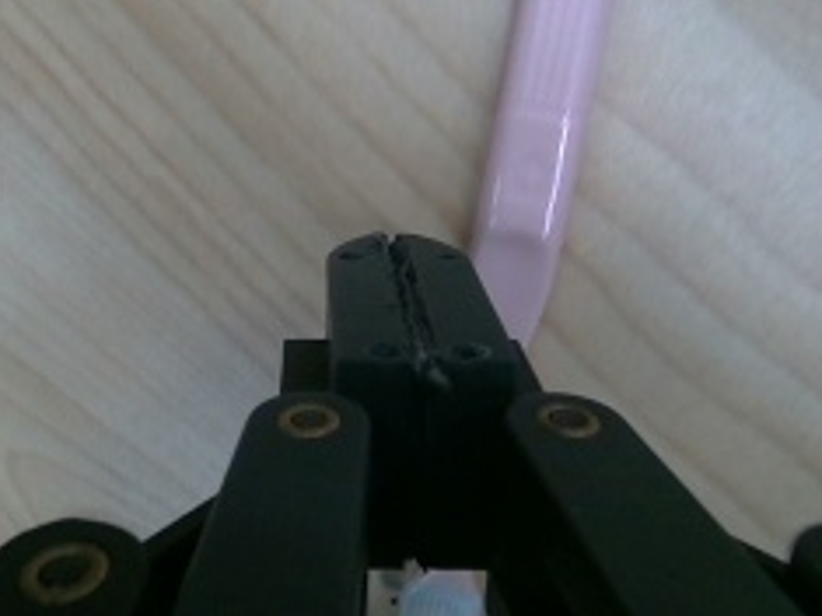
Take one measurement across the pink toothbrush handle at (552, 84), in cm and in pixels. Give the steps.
Physical span ≈ 1.1 cm
Endpoints: (510, 75), (588, 92)
Apparent span = sqrt((588 - 510)^2 + (92 - 75)^2) = 80 px
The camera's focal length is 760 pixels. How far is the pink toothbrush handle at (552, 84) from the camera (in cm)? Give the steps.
Distance from the camera = focal length * physical span / apparent span = 760 * 1.1 / 80 = 10.5 cm
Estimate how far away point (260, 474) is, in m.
0.06
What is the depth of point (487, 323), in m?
0.08
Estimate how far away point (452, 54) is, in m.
0.11
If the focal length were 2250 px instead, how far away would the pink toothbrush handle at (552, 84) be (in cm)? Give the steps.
Distance from the camera = focal length * physical span / apparent span = 2250 * 1.1 / 80 = 30.9 cm
